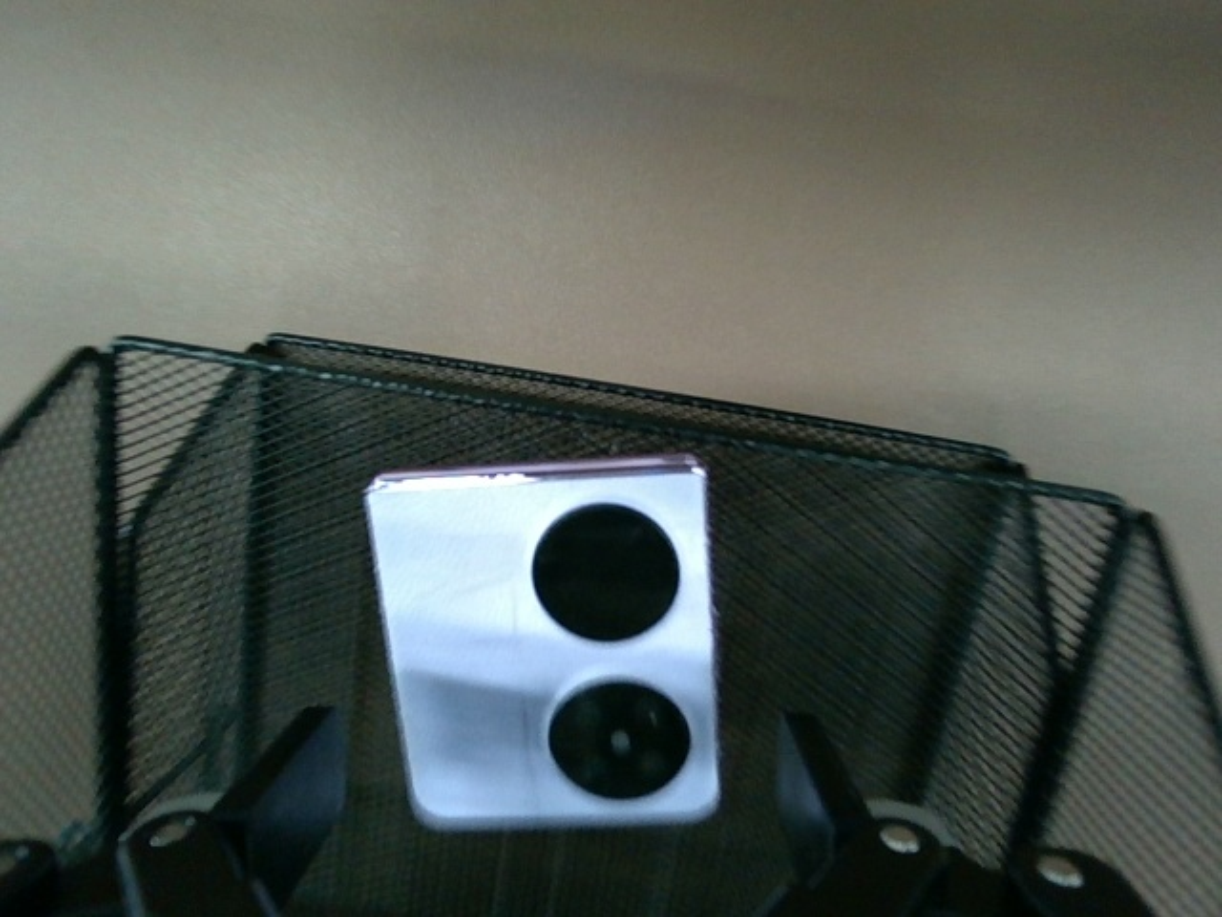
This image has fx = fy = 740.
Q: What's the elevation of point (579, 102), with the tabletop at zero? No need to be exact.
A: Its height is 0mm.
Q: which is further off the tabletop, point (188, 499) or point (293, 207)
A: Point (188, 499) is higher.
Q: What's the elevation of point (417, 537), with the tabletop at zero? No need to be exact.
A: It's 86mm up.
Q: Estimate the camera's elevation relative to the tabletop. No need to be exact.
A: It's 234mm up.
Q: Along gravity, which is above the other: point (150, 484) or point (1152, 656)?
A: It's point (1152, 656).
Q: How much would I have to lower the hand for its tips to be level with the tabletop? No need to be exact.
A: I'd estimate 83mm.
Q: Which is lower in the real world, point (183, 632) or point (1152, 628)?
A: Point (183, 632) is lower.
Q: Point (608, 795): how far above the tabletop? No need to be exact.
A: It's 85mm up.
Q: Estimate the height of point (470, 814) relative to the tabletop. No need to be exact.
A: It's 84mm up.
